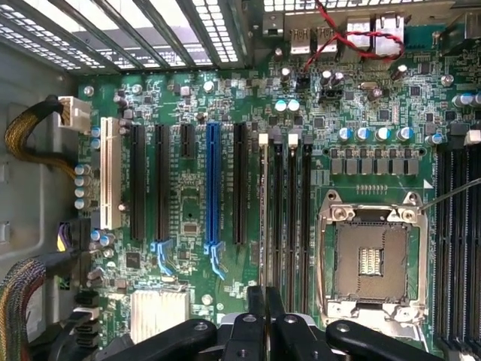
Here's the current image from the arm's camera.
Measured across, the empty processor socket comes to 5.1 cm.
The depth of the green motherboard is 23.4 cm.
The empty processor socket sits 21.4 cm from the camera.
